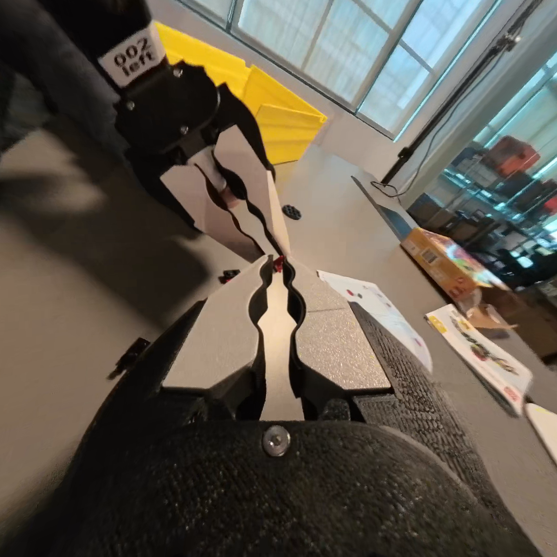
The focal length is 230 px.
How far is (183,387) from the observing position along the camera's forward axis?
0.065 metres

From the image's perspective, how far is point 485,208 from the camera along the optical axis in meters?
3.645

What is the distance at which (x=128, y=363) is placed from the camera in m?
0.136

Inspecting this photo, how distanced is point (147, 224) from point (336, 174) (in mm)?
561

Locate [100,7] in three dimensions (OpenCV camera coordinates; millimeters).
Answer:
(-84, -128, 110)

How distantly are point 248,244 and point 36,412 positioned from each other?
0.135 m

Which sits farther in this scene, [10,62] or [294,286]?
[10,62]

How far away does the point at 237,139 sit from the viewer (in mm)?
161

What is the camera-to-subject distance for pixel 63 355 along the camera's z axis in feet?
0.420

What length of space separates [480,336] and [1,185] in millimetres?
573

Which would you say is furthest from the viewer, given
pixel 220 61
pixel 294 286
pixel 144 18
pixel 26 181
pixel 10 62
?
pixel 220 61

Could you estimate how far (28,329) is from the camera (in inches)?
5.05

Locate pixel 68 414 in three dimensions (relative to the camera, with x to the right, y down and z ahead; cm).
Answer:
(-10.3, 6.6, 11.4)

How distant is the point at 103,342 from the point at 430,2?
145.58 inches

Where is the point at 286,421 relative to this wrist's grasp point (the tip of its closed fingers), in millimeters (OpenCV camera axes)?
(2, 46, -100)

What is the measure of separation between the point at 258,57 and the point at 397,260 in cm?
275.5

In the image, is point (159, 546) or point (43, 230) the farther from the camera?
point (43, 230)

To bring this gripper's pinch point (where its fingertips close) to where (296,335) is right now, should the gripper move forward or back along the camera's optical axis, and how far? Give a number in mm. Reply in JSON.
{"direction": "back", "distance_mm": 73}

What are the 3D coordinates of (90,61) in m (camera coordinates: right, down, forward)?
(-0.107, -0.123, 0.133)

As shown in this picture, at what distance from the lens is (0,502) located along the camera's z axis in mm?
90

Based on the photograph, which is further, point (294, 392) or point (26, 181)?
point (26, 181)

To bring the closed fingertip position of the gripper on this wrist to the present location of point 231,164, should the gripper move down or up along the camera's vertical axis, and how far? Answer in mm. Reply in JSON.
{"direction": "up", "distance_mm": 65}

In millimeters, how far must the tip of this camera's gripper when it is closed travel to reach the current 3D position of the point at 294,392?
97

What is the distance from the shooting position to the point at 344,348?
7.6 centimetres

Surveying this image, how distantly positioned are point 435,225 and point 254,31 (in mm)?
3201

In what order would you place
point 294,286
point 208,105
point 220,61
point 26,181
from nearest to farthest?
point 294,286
point 208,105
point 26,181
point 220,61

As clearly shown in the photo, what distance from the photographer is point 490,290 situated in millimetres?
429
